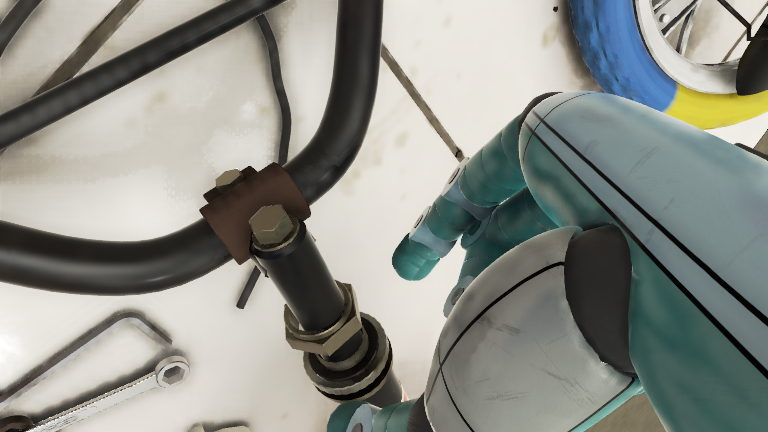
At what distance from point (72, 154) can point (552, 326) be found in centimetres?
20.5

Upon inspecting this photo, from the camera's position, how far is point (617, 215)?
0.279 ft

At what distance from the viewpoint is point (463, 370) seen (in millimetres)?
97

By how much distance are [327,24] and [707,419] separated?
23.3cm

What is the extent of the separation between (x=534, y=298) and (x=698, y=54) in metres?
0.49

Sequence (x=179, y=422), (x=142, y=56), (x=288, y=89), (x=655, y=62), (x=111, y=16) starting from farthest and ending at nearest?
(x=655, y=62)
(x=179, y=422)
(x=288, y=89)
(x=111, y=16)
(x=142, y=56)

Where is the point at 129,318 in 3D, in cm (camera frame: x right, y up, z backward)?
(-12.4, -5.0, -24.0)

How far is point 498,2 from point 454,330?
0.26 meters

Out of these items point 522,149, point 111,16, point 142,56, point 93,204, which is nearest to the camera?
point 522,149

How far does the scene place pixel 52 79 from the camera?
0.19m

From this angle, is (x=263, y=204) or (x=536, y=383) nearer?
(x=536, y=383)

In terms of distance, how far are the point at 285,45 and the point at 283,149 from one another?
5.1cm

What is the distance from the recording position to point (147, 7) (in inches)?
7.92

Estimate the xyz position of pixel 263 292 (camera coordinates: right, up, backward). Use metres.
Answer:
(-0.070, -0.044, -0.285)

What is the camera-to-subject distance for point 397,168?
12.09 inches

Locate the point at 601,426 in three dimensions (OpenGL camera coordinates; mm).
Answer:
(305, -295, -687)

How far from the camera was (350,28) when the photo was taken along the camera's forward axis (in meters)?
0.20

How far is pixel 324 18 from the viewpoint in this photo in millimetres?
245

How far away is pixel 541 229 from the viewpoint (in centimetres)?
17.0

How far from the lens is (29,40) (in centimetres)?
18.4

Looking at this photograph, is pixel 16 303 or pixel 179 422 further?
pixel 179 422

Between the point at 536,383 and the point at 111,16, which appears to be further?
the point at 111,16

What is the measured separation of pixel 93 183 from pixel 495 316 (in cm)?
19.5
